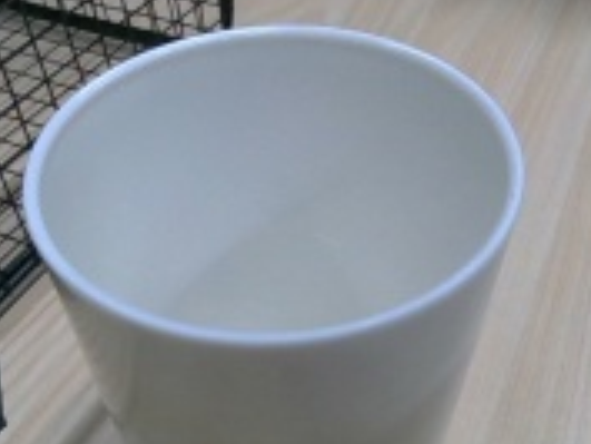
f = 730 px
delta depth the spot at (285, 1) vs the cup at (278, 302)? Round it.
7 in
